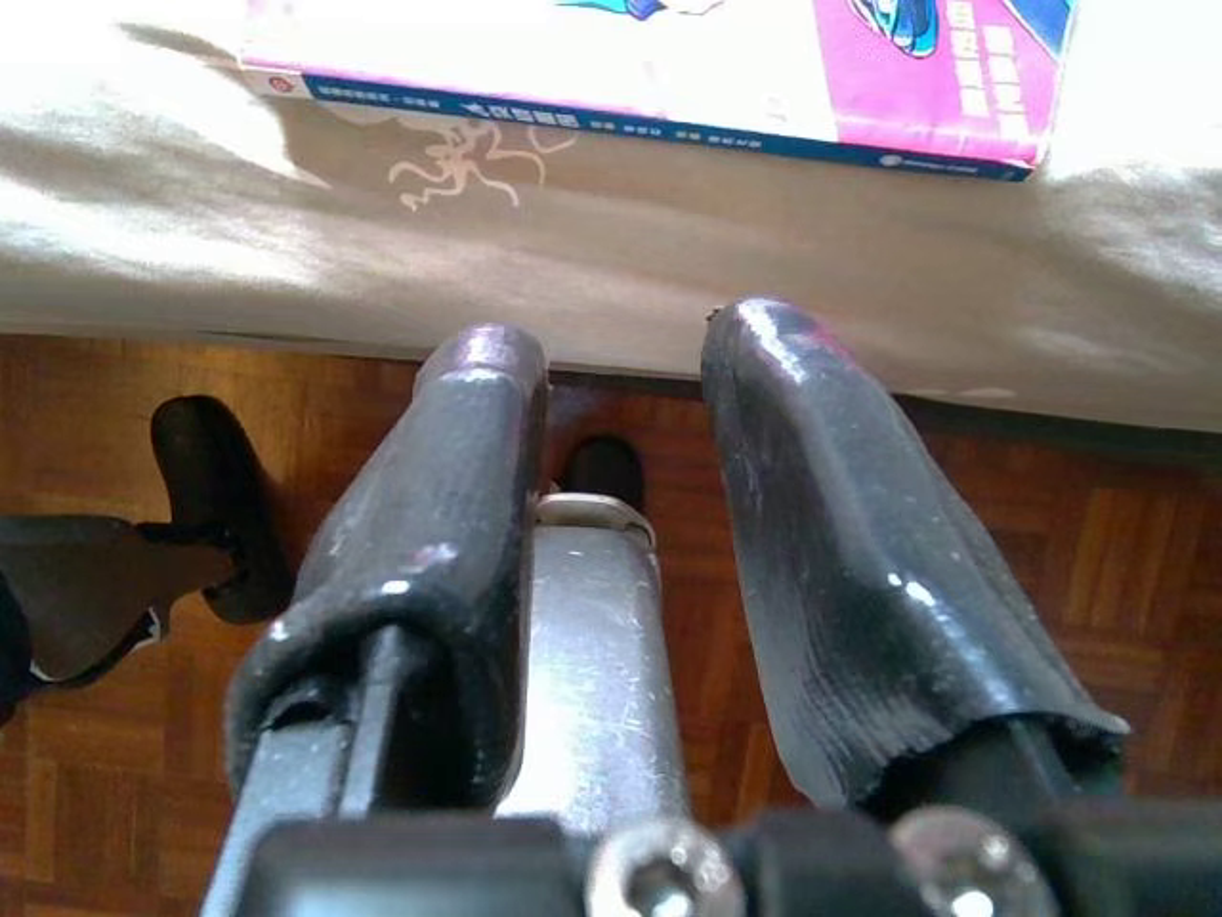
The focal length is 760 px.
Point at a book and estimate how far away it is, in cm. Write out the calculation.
Position in the image: (650, 65)
Opposite edges: (270, 90), (1060, 90)
Apparent size = 1060 − 270 = 790 px
Actual size ≈ 22.7 cm
Distance = focal length × actual size ÷ apparent size = 760 × 22.7 ÷ 790 = 21.8 cm
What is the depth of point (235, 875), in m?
0.05
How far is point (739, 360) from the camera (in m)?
0.08
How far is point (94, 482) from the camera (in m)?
0.72
